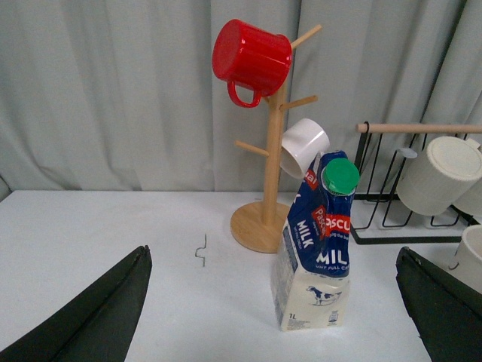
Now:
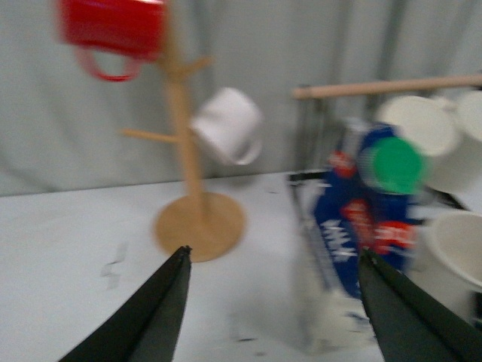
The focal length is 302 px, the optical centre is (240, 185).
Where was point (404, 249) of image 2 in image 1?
moved
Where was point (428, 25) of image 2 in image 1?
[462, 85]
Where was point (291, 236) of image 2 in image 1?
hidden
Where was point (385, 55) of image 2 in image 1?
[426, 104]
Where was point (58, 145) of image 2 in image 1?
[158, 152]
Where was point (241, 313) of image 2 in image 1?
hidden
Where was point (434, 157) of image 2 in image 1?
[468, 183]
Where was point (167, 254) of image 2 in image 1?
[244, 245]
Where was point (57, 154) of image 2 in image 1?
[155, 159]
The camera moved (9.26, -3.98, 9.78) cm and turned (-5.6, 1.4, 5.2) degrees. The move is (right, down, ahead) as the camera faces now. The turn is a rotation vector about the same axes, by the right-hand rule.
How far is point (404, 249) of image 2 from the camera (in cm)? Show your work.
Same point in image 1: it moved, so can't triangulate
Estimated depth ~ 18.1 cm
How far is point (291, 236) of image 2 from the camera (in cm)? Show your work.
Same point in image 1: hidden, so can't triangulate
Estimated depth ~ 40.8 cm
